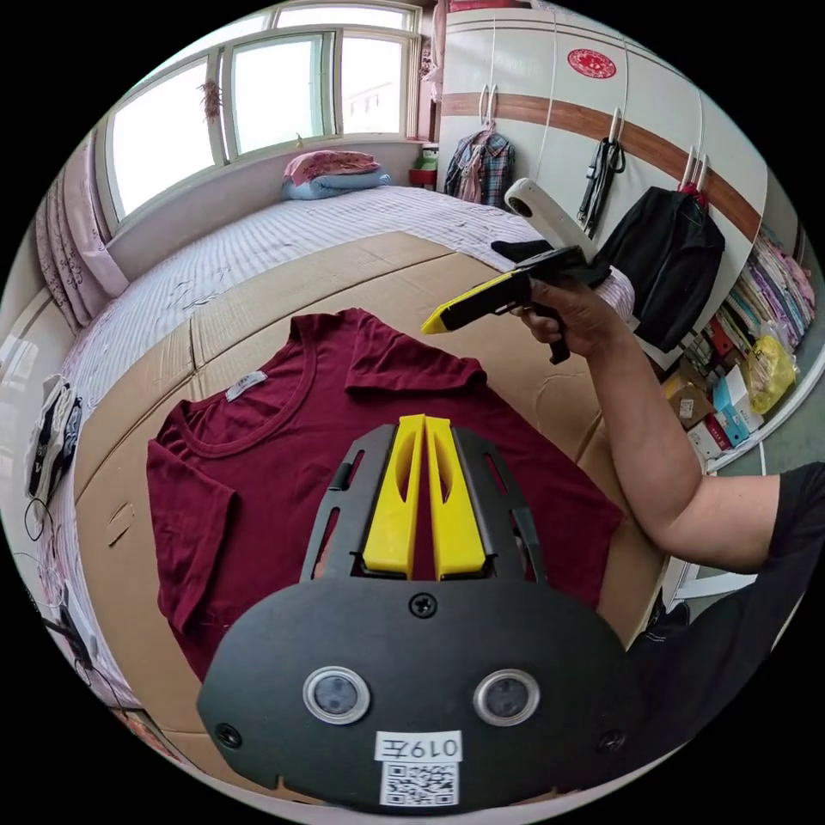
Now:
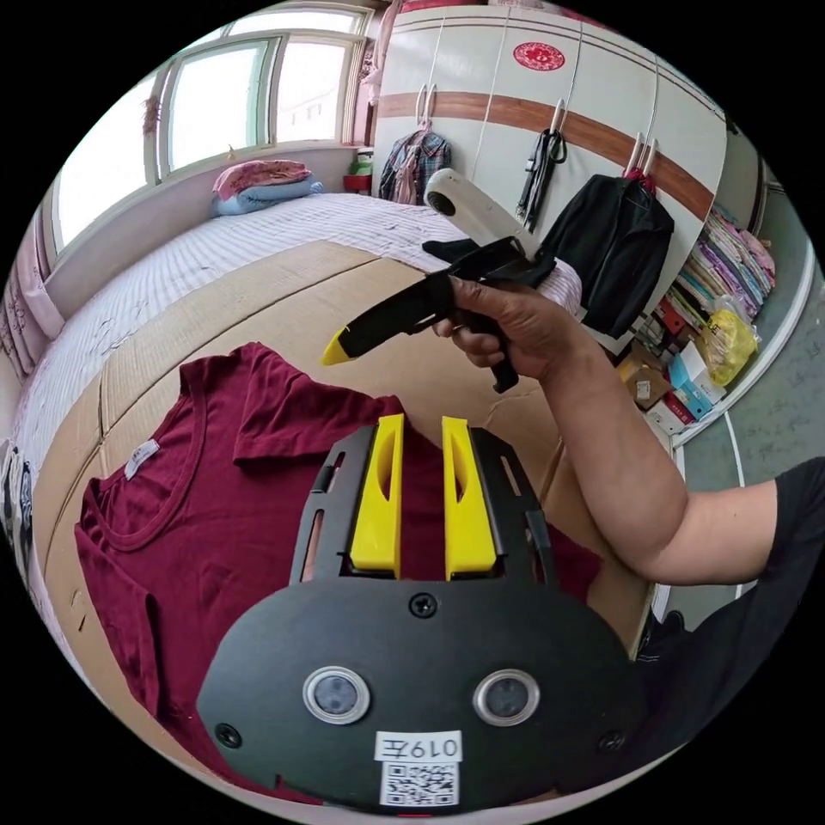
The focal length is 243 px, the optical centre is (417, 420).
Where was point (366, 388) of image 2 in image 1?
[452, 350]
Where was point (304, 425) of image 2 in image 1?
[404, 370]
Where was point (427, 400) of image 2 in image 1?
[498, 366]
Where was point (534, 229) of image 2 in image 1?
[593, 235]
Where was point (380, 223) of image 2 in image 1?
[450, 219]
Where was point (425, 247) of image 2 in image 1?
[494, 246]
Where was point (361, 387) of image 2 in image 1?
[449, 349]
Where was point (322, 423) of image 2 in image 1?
[419, 370]
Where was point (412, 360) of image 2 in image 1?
[486, 336]
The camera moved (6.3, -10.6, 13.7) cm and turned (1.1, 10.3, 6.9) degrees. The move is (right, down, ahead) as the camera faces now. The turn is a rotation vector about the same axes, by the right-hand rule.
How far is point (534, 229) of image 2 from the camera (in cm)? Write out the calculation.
Same point in image 1: (593, 235)
Lens distortion: too large to triangulate
Estimated depth ≈ 214.3 cm
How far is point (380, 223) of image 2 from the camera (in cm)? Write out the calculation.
Same point in image 1: (450, 219)
Lens distortion: too large to triangulate
Estimated depth ≈ 133.0 cm
